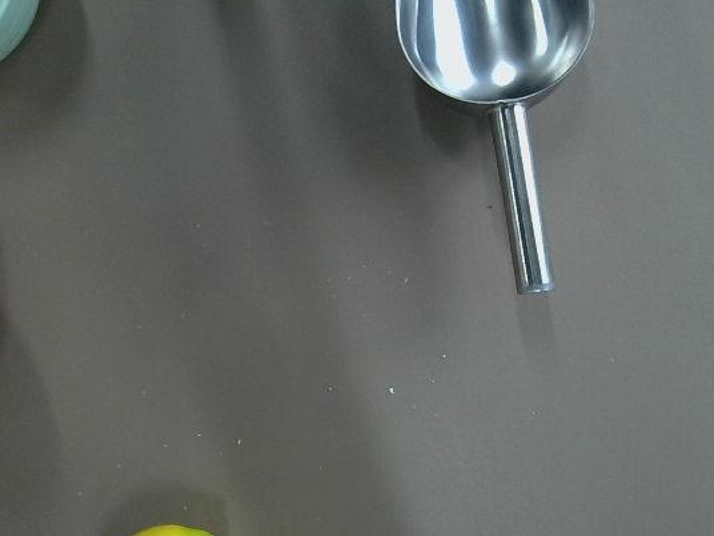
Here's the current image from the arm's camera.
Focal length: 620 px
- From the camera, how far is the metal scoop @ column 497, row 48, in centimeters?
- 33.0cm
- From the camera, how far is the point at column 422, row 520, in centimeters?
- 36.1cm
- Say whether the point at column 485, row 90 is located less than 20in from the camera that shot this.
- Yes
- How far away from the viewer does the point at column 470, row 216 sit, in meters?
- 0.353m
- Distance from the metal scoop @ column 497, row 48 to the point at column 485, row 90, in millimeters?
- 23mm
